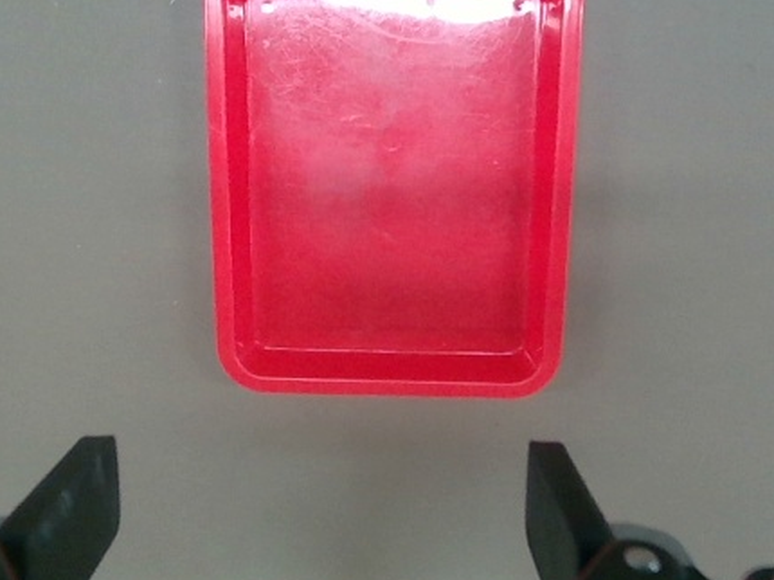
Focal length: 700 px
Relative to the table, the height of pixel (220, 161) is 30 millimeters.
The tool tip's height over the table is 383 millimeters.
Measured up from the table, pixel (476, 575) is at 0 millimeters.
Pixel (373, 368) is 19 millimeters above the table.
